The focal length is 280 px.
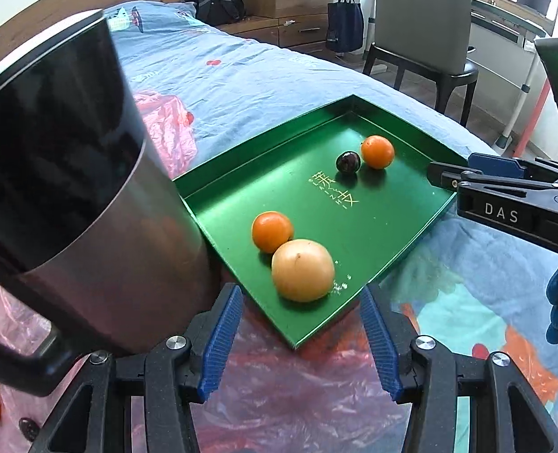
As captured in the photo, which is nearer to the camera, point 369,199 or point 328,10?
point 369,199

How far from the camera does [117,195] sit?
110 mm

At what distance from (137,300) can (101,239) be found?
0.183 ft

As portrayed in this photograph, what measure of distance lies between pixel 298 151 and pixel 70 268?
0.29 meters

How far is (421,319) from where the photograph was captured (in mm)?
204

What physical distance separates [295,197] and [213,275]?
125 mm

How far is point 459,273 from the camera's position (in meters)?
0.23

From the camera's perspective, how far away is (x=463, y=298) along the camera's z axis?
21.0 cm

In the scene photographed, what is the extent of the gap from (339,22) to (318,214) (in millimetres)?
1540

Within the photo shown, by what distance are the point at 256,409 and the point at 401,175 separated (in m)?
0.29

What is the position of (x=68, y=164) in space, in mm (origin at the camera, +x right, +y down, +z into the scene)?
(-82, -23, 81)

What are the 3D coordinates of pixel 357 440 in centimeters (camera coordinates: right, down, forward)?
(5.3, 15.6, 14.8)

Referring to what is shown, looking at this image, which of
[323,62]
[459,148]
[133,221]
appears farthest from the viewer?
[323,62]

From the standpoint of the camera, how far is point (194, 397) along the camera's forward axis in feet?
0.21

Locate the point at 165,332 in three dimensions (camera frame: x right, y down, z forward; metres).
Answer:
(-0.088, 0.081, 0.185)

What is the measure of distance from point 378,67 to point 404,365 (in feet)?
6.93

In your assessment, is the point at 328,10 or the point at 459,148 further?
the point at 328,10

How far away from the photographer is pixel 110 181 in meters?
0.10

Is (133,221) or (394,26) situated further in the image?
(394,26)

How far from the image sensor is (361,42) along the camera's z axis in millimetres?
1404

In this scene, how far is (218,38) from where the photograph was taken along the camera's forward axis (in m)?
0.78

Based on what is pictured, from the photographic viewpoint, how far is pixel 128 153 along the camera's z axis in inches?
4.44

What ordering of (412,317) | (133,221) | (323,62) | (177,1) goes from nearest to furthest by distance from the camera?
(133,221) → (412,317) → (323,62) → (177,1)
